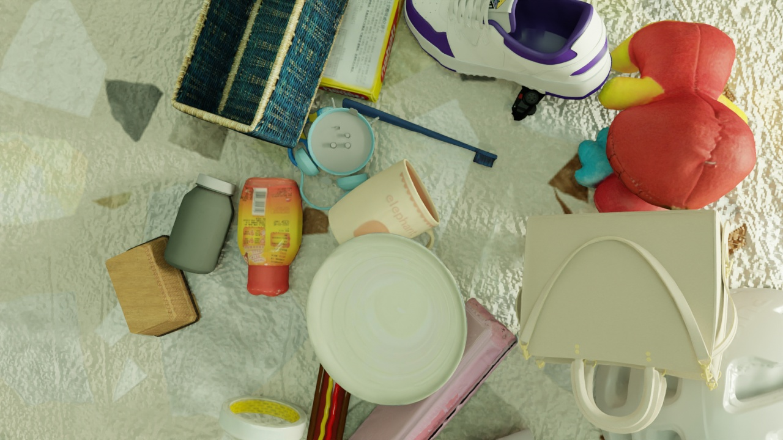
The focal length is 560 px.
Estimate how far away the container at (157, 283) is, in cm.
64.8
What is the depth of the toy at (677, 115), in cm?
55.4
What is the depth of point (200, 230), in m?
0.616
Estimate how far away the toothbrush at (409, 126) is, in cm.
64.8
